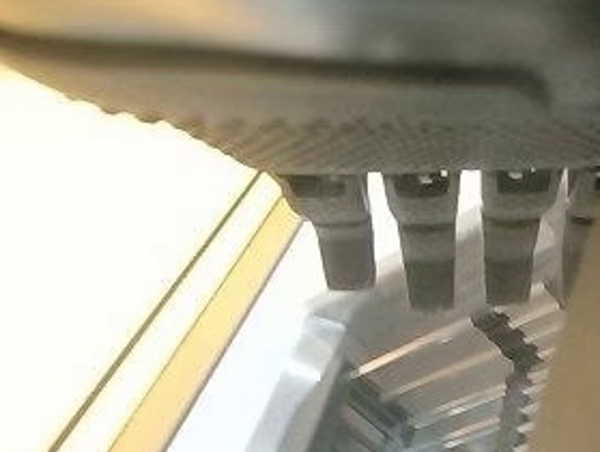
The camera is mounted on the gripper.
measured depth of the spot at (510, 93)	64 millimetres.
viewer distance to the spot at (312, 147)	84 millimetres.
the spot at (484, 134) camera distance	73 millimetres.
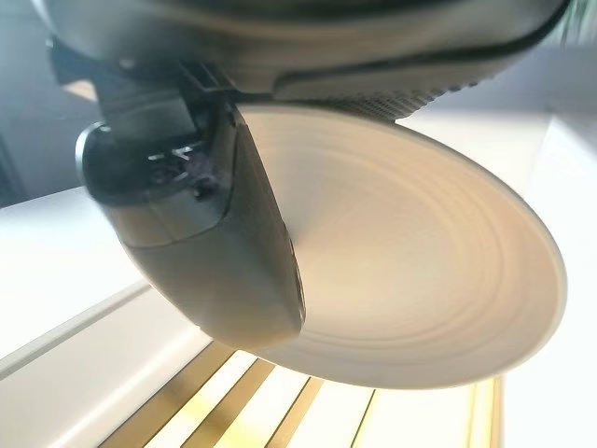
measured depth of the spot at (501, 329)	112 millimetres.
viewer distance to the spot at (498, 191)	76 millimetres.
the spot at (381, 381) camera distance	170 millimetres.
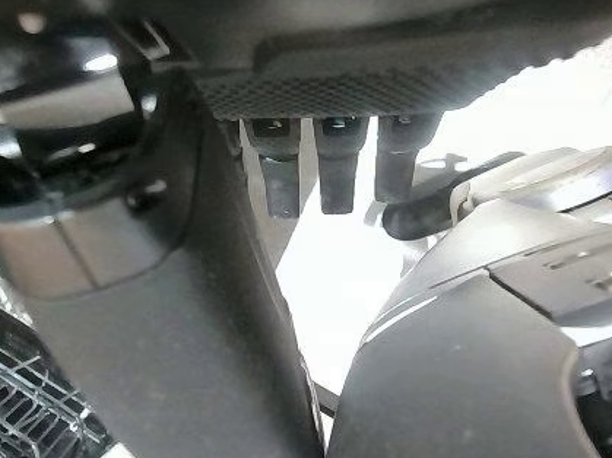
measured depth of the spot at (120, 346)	47 millimetres.
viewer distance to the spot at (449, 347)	64 millimetres.
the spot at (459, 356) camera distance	61 millimetres.
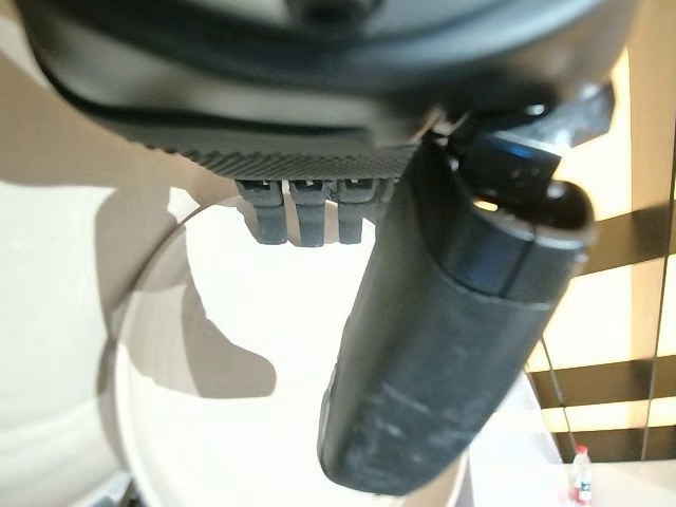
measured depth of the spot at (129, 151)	132 millimetres.
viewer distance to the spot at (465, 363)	59 millimetres.
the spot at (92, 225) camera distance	123 millimetres.
